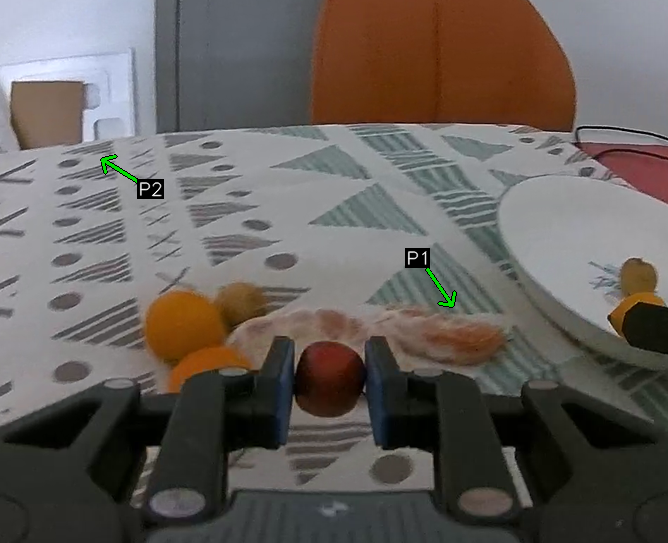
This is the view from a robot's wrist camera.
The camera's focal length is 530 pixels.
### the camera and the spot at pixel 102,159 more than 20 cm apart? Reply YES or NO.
YES

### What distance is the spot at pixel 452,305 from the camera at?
about 29.8 cm

